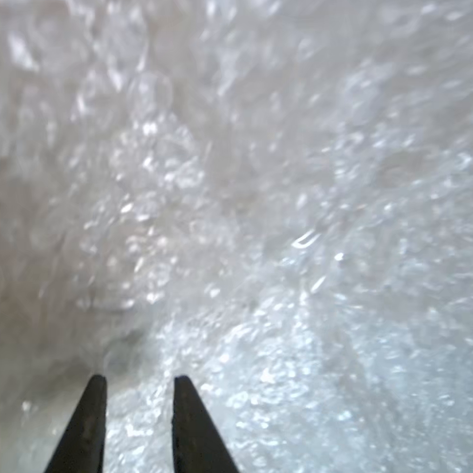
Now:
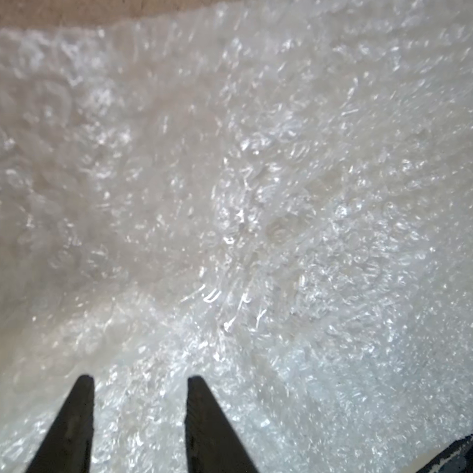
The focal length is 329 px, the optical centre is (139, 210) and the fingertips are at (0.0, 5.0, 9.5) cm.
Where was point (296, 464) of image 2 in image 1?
[370, 472]
